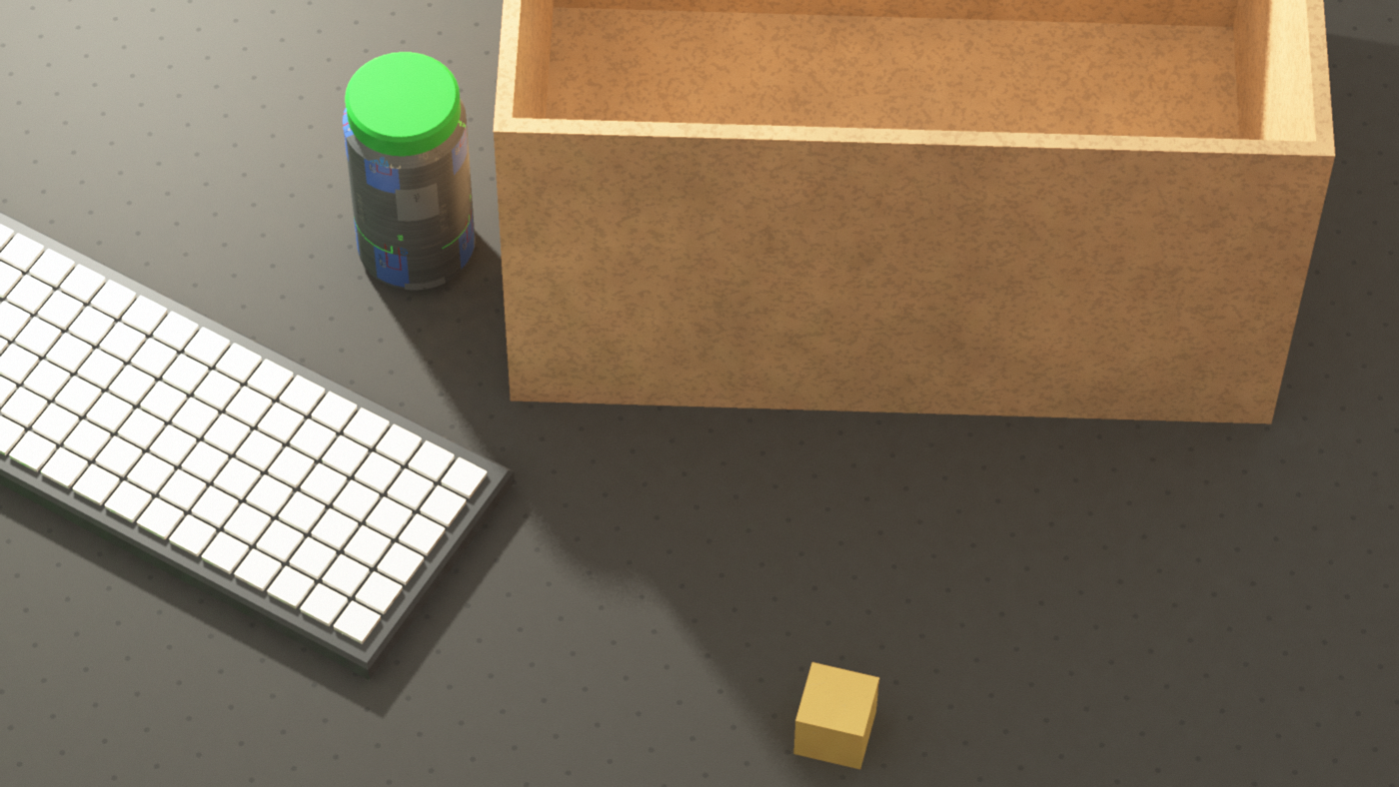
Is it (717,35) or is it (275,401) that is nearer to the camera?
(275,401)

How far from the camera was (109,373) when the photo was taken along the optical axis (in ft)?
6.225

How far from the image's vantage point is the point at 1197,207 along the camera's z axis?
5.766 ft

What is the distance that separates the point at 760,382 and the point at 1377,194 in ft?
1.148

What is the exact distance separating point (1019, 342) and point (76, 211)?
0.497m

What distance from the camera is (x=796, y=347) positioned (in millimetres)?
1862

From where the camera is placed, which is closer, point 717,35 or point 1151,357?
point 1151,357

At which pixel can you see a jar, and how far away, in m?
(409,171), 1.857 m

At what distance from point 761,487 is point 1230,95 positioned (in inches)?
13.76

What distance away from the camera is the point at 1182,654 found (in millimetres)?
1831

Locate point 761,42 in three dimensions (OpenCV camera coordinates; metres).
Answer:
(0.033, -0.187, 2.035)

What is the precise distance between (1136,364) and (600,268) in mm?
270

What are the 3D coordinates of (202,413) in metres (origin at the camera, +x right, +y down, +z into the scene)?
(-0.245, 0.010, 1.884)

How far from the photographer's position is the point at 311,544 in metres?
1.842

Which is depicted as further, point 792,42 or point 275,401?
point 792,42

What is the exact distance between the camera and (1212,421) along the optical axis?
75.01 inches

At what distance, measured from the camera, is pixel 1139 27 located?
2042mm

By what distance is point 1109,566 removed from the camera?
73.16 inches
